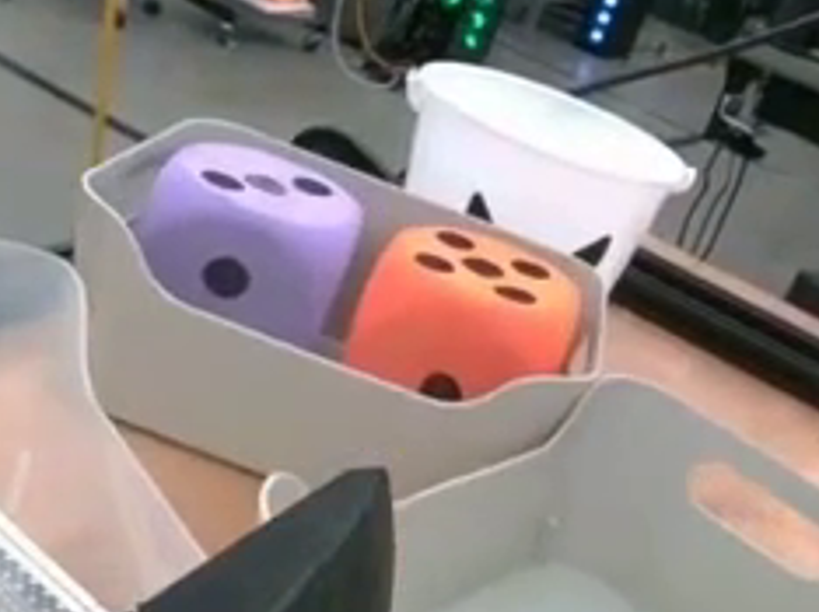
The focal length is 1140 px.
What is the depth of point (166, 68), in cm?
362.5
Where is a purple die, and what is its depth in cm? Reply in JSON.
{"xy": [250, 225], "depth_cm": 41.4}
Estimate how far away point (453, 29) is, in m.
4.942
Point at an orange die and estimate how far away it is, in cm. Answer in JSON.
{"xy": [467, 312], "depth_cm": 41.6}
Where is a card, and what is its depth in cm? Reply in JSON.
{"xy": [1, 610], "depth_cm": 28.6}
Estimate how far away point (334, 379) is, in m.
0.388
